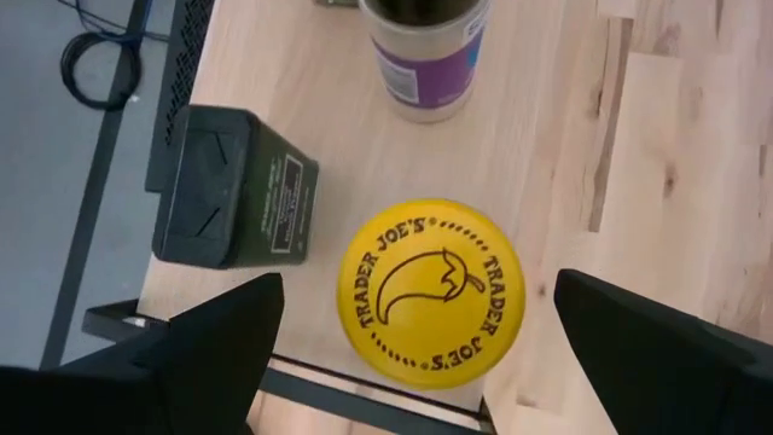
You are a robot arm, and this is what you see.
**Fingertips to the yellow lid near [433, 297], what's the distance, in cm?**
1.5

